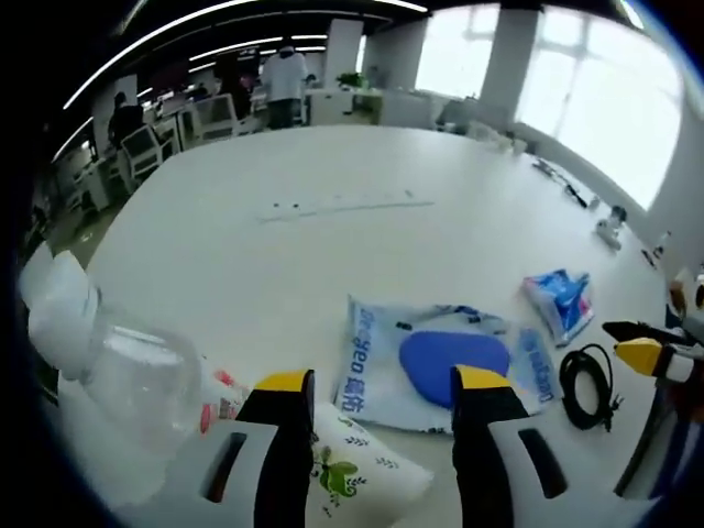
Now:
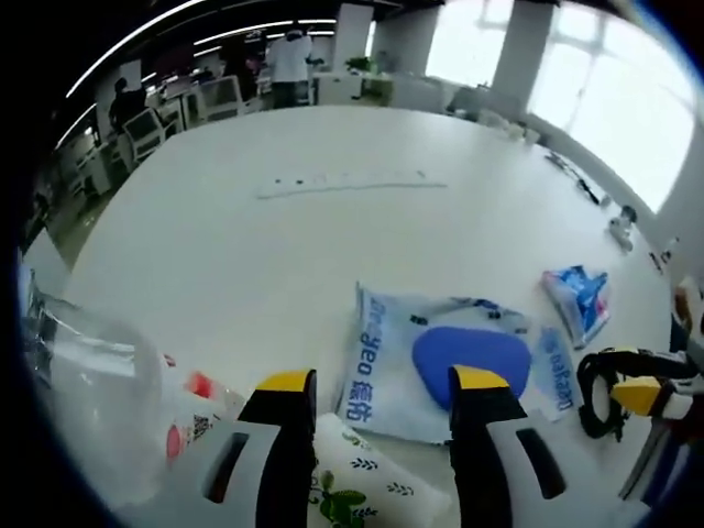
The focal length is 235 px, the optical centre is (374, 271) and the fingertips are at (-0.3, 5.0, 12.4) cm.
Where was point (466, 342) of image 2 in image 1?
[449, 344]
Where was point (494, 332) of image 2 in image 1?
[474, 335]
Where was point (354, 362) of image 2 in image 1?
[348, 362]
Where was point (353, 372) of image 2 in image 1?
[347, 370]
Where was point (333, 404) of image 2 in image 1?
[330, 397]
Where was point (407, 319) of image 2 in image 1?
[393, 325]
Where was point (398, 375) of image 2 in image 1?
[387, 373]
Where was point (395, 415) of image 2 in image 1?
[385, 406]
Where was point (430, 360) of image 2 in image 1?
[416, 360]
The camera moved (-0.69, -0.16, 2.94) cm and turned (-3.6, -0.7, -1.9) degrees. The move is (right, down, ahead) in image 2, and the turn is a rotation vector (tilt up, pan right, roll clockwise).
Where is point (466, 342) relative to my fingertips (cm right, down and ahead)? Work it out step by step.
Same point in image 1: (449, 344)
Lens distortion: too large to triangulate
Estimated depth ~ 17.4 cm
Right of the camera ~ 7.5 cm
Down from the camera ~ 5.8 cm
Offset = (right, down, depth) - fingertips = (7.5, 5.8, 17.4) - (-0.3, 5.0, 12.4) = (7.8, 0.8, 5.0) cm
If I closed now, would that point be between the fingertips? no
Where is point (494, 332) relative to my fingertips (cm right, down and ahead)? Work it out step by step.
Same point in image 1: (474, 335)
Lens distortion: too large to triangulate
Estimated depth ~ 18.2 cm
Right of the camera ~ 10.6 cm
Down from the camera ~ 5.4 cm
Offset = (right, down, depth) - fingertips = (10.6, 5.4, 18.2) - (-0.3, 5.0, 12.4) = (10.9, 0.4, 5.8) cm
If I closed now, would that point be between the fingertips? no
